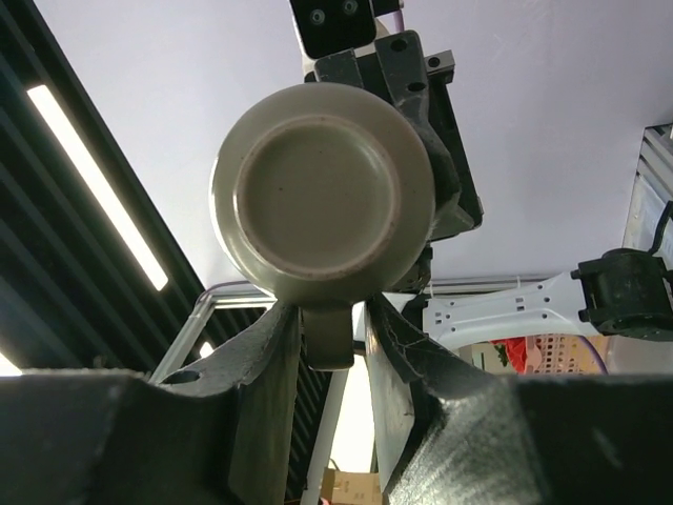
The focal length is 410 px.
line length the surface at (655, 192) to the surface at (398, 430) = 27.6 inches
Euclidean distance the surface at (510, 317) to the surface at (326, 19) = 14.8 inches
camera depth of the surface at (70, 194) = 75.1 inches
lens-to-surface at (326, 19) distance = 8.7 inches
